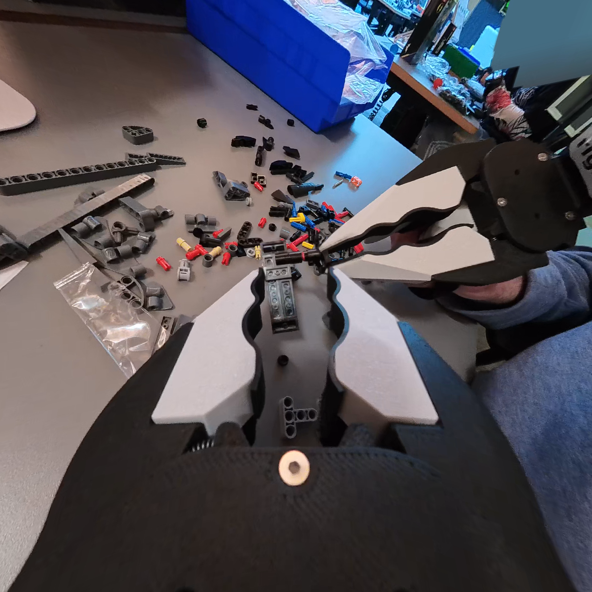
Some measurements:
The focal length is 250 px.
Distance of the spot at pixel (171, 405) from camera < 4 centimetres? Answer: nope
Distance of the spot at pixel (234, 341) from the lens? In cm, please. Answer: 8.4 centimetres
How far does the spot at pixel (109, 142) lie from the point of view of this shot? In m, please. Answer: 0.217 metres
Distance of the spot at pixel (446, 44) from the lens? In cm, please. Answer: 204.8 centimetres
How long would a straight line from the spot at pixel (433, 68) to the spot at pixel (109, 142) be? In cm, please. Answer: 186.0 centimetres
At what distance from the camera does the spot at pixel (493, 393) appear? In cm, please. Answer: 19.9 centimetres
